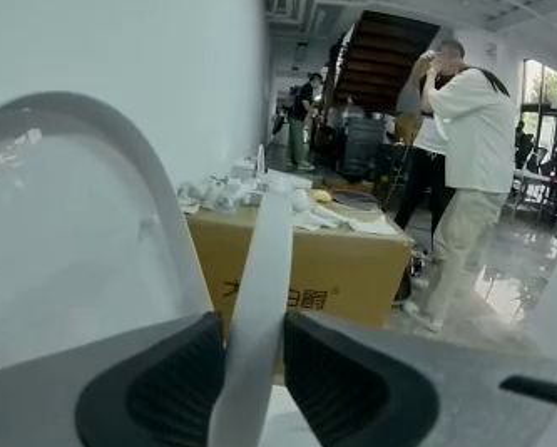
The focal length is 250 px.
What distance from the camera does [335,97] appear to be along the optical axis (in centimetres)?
457.6

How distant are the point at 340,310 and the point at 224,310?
15.59 inches

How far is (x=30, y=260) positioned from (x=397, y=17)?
179.31 inches

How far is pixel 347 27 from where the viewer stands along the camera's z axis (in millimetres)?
3273

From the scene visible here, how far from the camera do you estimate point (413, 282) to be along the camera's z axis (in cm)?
168.8

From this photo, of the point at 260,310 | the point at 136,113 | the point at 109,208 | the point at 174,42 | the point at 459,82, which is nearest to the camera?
the point at 260,310

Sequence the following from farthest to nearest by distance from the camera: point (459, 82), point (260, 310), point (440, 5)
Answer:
1. point (440, 5)
2. point (459, 82)
3. point (260, 310)

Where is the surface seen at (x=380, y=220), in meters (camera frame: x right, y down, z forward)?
(0.357, -0.007, 0.863)

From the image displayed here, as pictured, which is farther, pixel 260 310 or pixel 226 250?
pixel 226 250

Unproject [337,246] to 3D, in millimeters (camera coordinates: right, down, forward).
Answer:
(176, 72, 762)

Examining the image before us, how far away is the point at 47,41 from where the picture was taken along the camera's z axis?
23.5 cm

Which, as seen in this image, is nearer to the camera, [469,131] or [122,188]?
[122,188]

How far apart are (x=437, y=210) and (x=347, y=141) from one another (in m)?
1.929

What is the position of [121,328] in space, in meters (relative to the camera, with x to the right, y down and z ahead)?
(-0.189, 0.135, 0.270)

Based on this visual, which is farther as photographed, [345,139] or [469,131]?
[345,139]

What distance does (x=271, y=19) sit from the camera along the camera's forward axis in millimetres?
2884

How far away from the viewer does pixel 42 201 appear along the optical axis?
0.552 feet

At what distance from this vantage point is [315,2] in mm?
2483

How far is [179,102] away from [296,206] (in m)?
0.554

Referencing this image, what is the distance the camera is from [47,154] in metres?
0.169

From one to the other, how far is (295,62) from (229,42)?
12.575 ft

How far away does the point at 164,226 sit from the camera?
0.369m

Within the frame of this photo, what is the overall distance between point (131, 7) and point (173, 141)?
0.438 m
